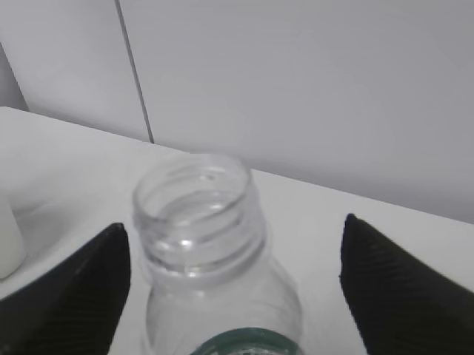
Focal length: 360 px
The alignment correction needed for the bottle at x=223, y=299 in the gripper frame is 7 mm left and 127 mm down.
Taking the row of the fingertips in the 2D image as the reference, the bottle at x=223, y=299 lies below it.
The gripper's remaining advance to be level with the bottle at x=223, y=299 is 102 mm.
